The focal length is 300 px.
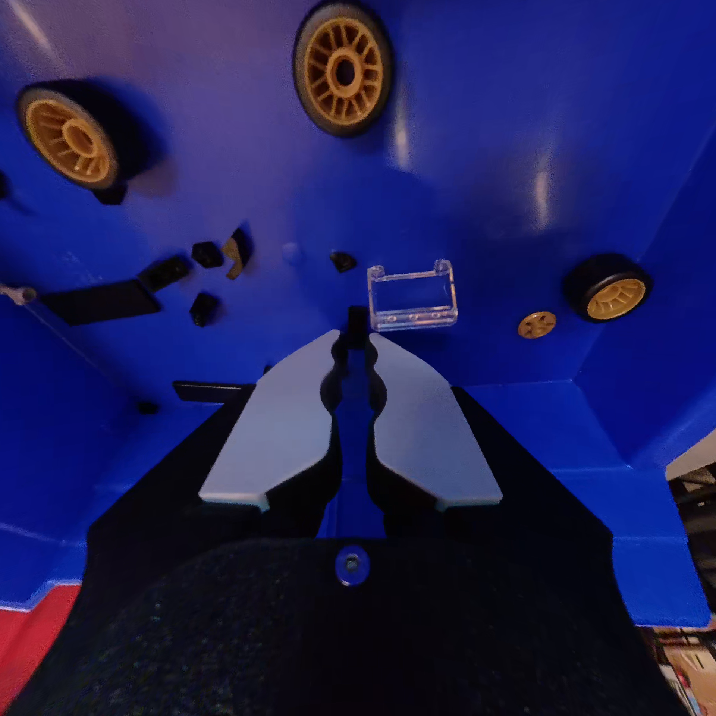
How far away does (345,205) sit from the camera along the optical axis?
0.336ft

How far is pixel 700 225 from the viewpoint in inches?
3.67

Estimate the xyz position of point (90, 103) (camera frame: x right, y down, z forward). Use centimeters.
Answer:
(-6.8, -6.5, 7.7)

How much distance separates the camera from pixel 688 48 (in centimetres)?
7.4

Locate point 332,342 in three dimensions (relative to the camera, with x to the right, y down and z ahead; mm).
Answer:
(-10, -6, 115)

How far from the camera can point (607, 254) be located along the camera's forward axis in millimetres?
109

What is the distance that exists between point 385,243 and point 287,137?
45 millimetres

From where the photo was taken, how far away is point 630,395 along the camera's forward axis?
128mm

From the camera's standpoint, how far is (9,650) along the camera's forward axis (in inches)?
8.87

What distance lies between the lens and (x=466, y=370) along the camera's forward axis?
163 mm

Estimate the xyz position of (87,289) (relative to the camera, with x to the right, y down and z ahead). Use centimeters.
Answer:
(-11.5, -2.9, 12.7)

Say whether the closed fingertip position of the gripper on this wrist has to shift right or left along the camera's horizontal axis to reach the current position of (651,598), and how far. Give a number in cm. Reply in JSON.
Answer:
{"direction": "right", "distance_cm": 10.8}

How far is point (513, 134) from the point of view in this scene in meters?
0.088

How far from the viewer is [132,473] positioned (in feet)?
0.557

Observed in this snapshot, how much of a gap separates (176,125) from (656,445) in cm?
20.4

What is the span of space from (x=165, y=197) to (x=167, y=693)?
12.4 centimetres

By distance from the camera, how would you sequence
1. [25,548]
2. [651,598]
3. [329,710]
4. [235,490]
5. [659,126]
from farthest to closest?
[25,548], [651,598], [659,126], [235,490], [329,710]

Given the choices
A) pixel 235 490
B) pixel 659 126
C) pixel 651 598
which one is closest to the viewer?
pixel 235 490

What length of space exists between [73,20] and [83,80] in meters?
0.012

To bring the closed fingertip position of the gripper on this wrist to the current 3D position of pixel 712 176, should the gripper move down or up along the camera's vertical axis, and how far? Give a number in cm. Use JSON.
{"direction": "up", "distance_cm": 4.4}

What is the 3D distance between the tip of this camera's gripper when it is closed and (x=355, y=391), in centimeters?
4.2

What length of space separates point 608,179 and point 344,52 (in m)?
0.087

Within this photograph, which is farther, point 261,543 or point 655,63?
point 655,63

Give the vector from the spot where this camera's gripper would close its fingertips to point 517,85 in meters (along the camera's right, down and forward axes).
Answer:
(0.044, -0.063, -0.063)

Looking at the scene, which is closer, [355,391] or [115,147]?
[115,147]

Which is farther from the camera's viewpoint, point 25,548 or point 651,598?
point 25,548

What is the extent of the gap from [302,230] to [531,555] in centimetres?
11.1
